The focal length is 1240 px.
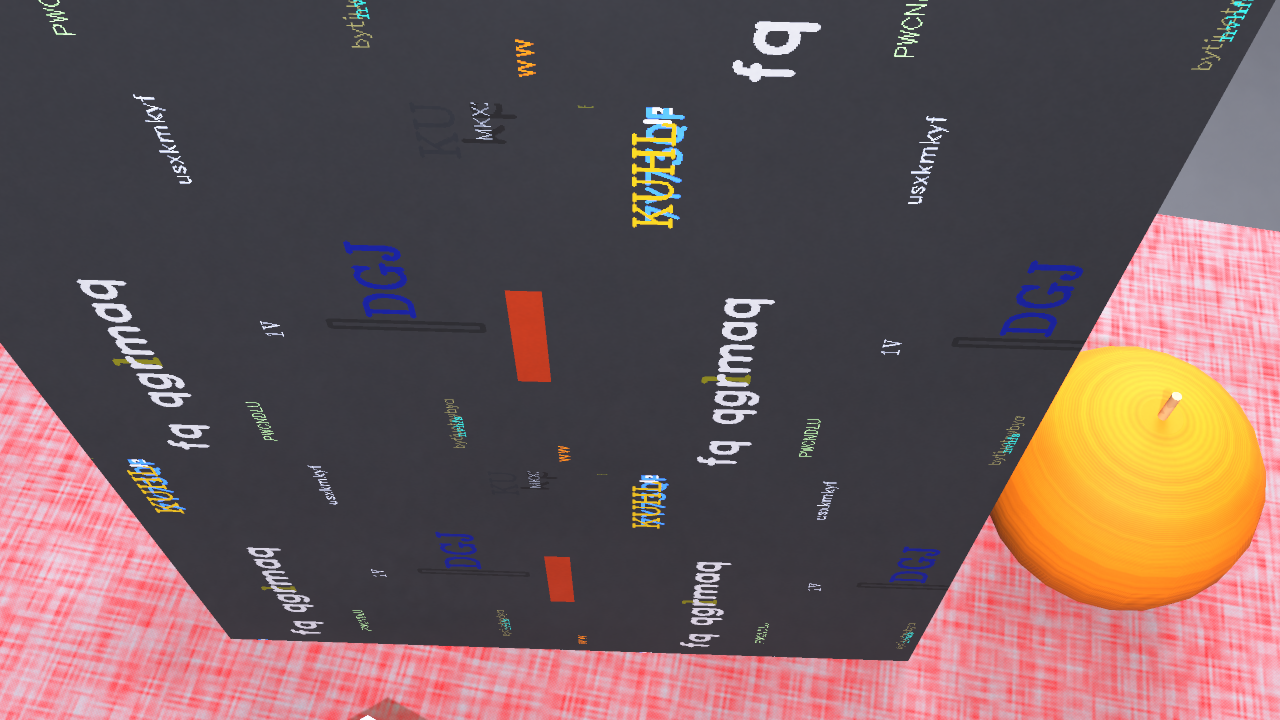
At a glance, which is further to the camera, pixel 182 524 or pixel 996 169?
pixel 182 524

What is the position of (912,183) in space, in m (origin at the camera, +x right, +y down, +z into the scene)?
(0.040, -0.026, 0.183)

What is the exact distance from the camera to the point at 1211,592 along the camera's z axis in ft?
1.212

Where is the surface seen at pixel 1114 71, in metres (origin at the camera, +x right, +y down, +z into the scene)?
(0.062, -0.038, 0.163)

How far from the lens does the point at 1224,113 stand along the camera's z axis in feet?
4.626

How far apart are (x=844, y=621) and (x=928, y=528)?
2.37 inches

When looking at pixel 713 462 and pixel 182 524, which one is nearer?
pixel 713 462

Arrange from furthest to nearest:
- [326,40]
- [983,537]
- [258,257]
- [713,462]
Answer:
[983,537] > [713,462] > [258,257] > [326,40]

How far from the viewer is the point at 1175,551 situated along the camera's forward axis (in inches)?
12.54

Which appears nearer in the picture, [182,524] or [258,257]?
[258,257]

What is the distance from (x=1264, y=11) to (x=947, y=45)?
38 mm

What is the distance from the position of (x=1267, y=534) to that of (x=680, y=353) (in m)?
0.247

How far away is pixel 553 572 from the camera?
31.1 centimetres

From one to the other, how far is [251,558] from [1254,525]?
0.852ft

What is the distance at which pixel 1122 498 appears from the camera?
1.041 feet

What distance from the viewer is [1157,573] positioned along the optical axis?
0.322 meters

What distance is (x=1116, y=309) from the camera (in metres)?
0.425

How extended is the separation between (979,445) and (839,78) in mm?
108

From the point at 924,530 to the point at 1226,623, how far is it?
0.459 feet

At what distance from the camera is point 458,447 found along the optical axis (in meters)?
0.257

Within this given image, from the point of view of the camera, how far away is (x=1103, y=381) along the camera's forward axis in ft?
1.090

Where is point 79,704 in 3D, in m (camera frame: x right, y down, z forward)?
(-0.158, 0.097, 0.350)

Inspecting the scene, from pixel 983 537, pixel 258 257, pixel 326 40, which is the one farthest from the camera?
pixel 983 537
